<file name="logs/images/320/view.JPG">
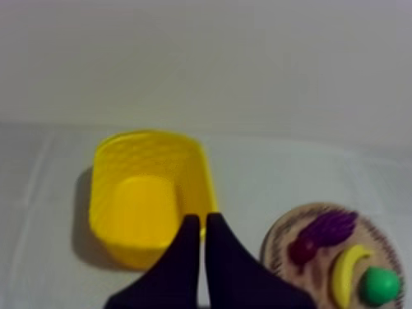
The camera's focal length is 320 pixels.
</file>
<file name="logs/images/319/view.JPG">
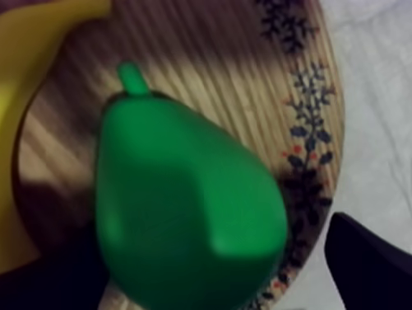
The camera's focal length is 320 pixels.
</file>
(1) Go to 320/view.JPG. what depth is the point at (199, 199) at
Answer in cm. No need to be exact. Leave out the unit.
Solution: 53
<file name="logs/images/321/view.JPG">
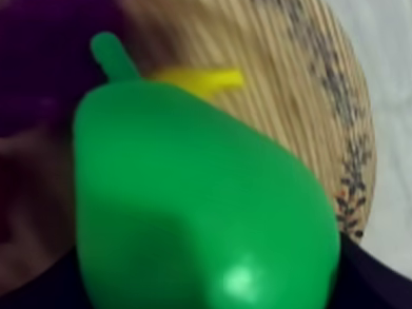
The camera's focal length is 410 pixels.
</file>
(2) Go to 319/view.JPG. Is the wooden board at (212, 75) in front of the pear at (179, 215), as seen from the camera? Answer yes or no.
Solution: No.
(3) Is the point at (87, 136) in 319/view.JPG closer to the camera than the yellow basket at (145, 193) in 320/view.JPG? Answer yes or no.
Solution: Yes.
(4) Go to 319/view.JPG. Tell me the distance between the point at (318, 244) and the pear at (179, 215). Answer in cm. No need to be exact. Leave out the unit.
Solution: 12
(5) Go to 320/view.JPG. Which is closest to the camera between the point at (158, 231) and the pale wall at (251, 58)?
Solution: point at (158, 231)
